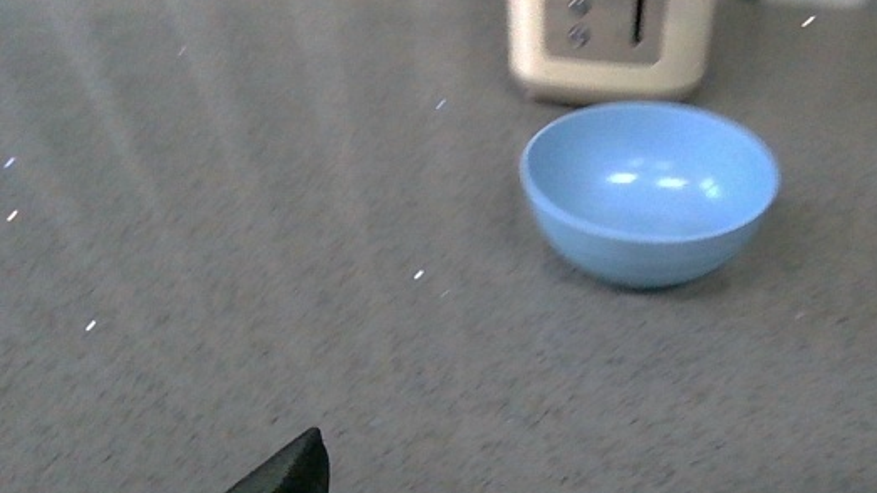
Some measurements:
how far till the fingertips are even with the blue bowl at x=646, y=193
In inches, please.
12.5 in.

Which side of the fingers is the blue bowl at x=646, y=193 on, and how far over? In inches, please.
Right by 2.4 in.

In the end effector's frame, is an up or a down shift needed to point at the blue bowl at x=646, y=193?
Down.

